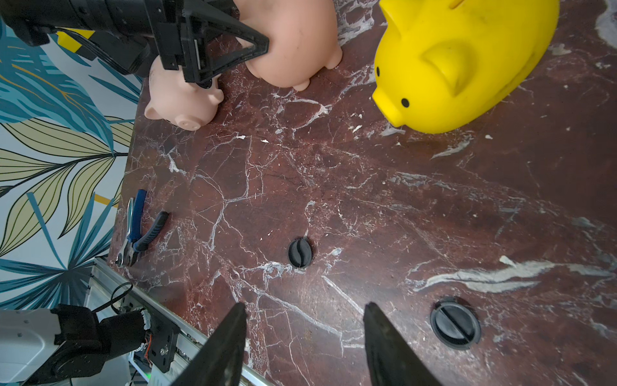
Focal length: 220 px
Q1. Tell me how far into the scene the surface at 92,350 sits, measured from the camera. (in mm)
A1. It's about 324 mm away.

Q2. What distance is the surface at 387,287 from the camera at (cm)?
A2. Close to 22.3 cm.

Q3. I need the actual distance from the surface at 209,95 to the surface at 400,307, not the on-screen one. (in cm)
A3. It comes to 38.3 cm.

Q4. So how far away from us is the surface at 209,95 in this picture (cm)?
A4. Estimated at 35.7 cm.

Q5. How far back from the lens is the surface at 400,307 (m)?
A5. Looks like 0.215 m.

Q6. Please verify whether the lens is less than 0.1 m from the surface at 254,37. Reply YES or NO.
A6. NO

